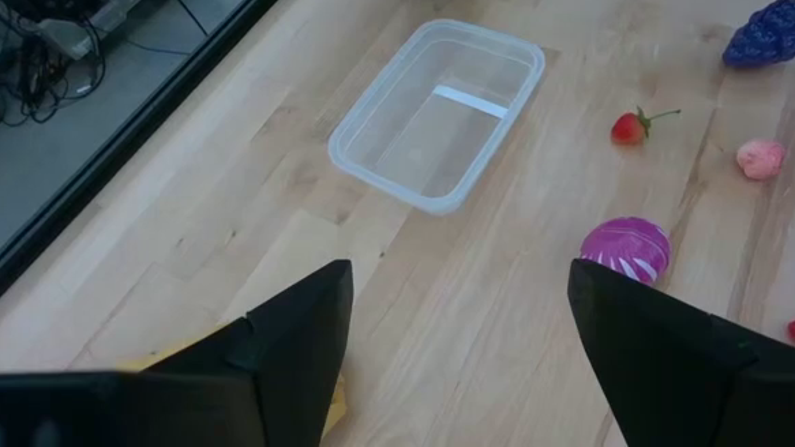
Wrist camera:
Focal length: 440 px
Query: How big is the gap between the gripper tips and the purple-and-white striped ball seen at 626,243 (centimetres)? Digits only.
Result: 20.9
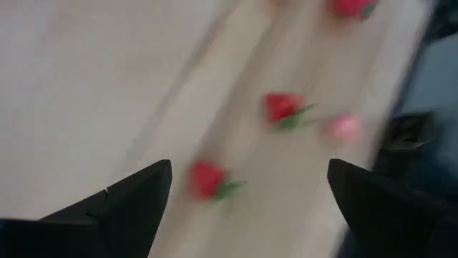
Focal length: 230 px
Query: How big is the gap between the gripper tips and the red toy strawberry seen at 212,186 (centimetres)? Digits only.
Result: 9.6
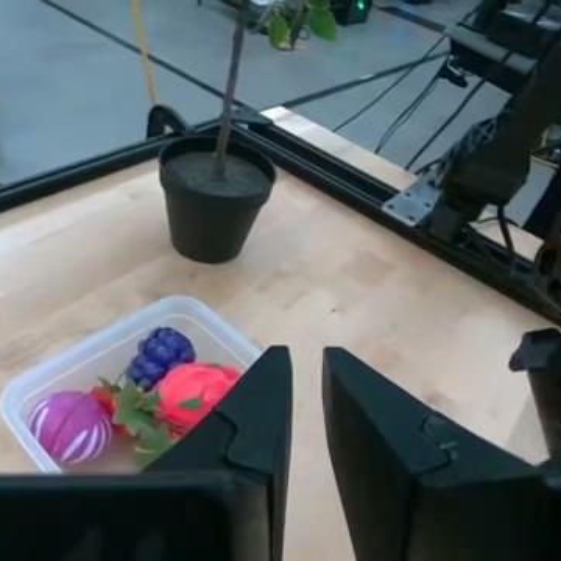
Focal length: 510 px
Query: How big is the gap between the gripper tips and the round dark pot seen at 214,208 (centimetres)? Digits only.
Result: 39.6
